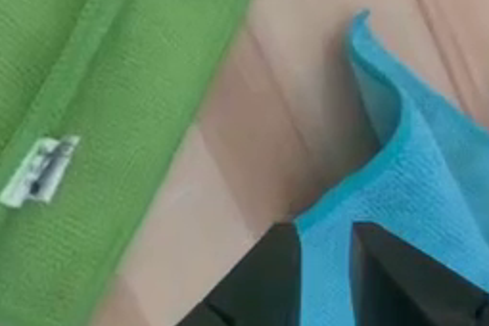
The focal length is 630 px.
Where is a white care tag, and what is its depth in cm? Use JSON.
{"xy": [37, 179], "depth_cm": 17.9}
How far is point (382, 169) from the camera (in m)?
0.195
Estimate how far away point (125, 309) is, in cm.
18.9
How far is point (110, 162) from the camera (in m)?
0.191
